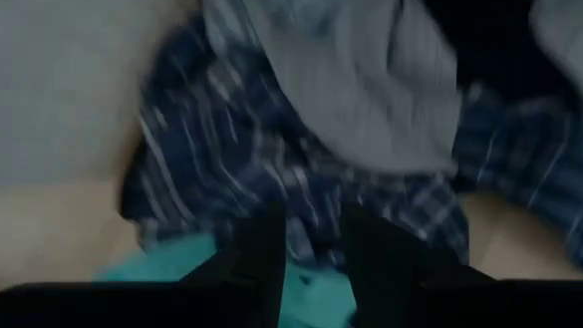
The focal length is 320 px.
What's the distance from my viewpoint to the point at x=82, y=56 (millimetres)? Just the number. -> 219
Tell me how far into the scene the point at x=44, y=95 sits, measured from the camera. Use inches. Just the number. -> 8.5
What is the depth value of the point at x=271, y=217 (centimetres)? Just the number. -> 9.0
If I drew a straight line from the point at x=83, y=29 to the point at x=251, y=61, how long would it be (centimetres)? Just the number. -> 11.4
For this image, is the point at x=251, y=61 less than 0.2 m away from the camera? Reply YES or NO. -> NO
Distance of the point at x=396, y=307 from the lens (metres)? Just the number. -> 0.066
